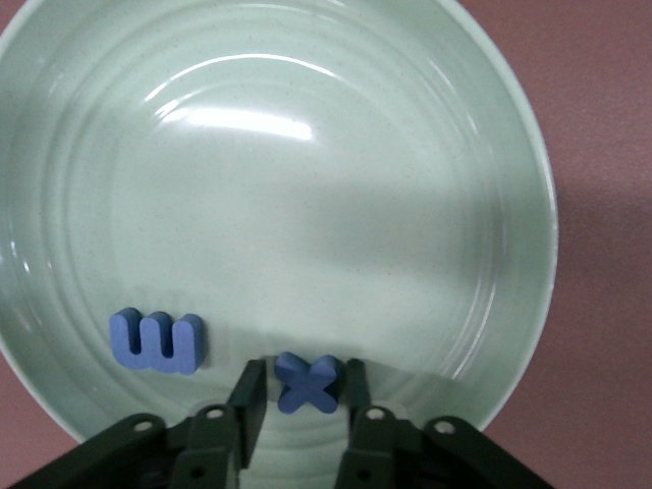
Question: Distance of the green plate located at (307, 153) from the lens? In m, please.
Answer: around 0.141 m

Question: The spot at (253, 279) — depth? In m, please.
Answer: around 0.154 m

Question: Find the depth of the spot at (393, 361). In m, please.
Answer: around 0.153 m

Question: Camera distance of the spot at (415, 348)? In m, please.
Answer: around 0.151 m

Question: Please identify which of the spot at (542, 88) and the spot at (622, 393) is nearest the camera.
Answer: the spot at (542, 88)

